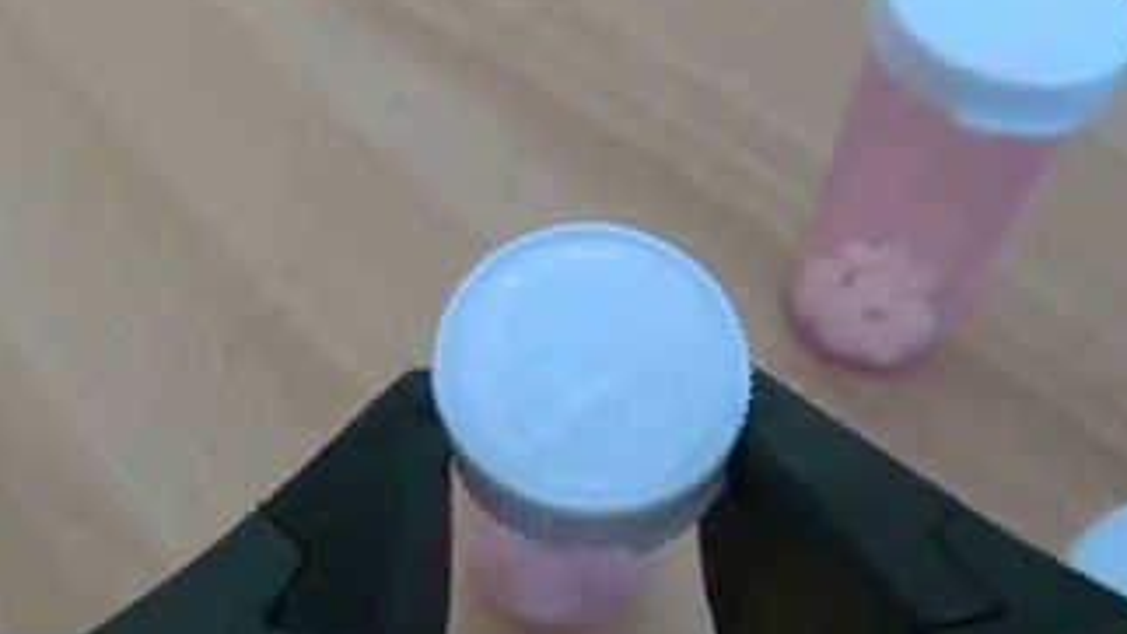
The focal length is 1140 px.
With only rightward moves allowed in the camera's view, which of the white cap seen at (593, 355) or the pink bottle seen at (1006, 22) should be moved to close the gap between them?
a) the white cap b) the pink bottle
a) the white cap
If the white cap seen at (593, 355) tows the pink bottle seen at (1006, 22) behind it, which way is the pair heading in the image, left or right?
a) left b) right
a) left
